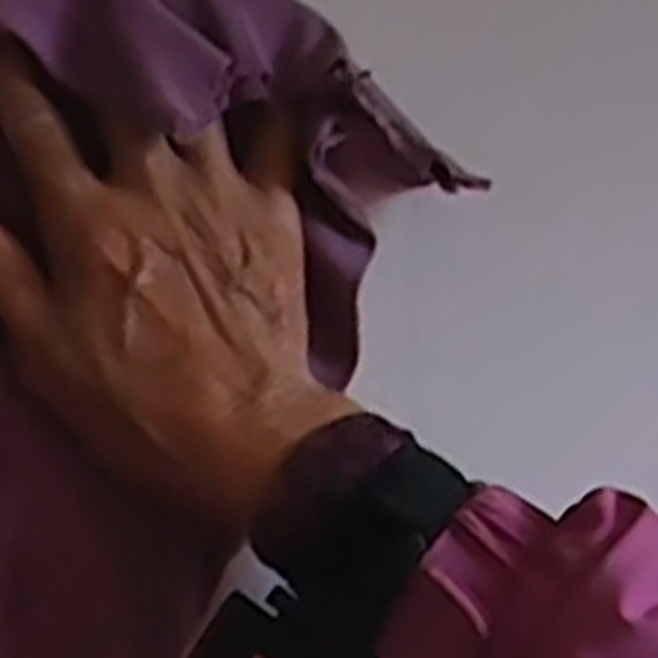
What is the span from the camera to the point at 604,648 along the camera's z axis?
0.331m

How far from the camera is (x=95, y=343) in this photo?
0.410m

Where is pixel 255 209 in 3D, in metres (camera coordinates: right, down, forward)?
(-0.024, -0.040, 0.436)

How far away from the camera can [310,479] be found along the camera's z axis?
15.06 inches

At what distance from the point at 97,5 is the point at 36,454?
0.150 m

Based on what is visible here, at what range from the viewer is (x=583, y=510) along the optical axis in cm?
36.6

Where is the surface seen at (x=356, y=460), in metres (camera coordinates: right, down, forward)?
(0.008, 0.040, 0.385)

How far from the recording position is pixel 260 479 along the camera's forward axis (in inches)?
15.21

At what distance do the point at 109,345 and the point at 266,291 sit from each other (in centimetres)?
5.5

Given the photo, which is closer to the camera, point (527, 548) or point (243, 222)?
point (527, 548)

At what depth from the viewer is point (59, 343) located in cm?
41.3

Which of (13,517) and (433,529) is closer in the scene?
(433,529)

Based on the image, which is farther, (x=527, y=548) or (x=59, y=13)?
(x=59, y=13)

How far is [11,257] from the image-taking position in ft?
1.385

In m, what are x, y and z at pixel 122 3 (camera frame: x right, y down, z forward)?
(-0.068, -0.108, 0.432)

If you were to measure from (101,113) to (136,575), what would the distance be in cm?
15.5

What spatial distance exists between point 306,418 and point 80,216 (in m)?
0.098

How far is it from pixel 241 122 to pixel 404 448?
0.432 ft

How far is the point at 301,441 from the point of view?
1.277 ft

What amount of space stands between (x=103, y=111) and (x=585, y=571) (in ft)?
0.715

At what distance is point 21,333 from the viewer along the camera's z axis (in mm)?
422
